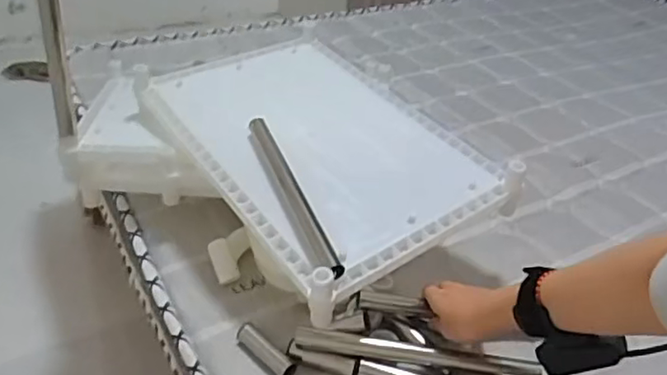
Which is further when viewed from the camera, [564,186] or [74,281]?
[74,281]

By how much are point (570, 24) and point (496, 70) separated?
20.50 inches

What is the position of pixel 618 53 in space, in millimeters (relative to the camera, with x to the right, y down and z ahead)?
(742, -350, 1565)

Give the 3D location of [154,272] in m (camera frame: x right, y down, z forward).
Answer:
(-0.217, 0.102, 0.749)

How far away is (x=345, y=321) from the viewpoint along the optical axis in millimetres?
667

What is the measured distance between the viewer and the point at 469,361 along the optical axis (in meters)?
0.64

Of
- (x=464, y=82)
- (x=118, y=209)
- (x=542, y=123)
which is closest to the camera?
(x=118, y=209)

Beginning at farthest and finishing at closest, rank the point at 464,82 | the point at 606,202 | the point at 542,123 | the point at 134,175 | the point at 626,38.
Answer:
the point at 626,38, the point at 464,82, the point at 542,123, the point at 606,202, the point at 134,175

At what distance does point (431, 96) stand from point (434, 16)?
1.678ft

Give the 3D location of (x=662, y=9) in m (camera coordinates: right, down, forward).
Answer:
(1.042, -0.565, 1.897)

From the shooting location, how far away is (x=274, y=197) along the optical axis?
0.67 m

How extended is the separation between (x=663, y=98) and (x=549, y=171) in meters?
0.51

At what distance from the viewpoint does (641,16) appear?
1.82 metres

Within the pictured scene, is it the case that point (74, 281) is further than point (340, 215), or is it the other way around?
point (74, 281)

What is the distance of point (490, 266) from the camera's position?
2.625 ft

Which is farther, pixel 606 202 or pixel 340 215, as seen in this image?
pixel 606 202

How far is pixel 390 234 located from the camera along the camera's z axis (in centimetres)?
66.3

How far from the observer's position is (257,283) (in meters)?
0.75

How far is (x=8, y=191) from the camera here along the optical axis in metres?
1.61

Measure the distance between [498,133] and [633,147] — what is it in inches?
9.76

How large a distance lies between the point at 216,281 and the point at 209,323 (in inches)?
2.46

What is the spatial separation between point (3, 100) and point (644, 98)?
5.551ft

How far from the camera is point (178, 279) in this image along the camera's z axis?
0.75 meters
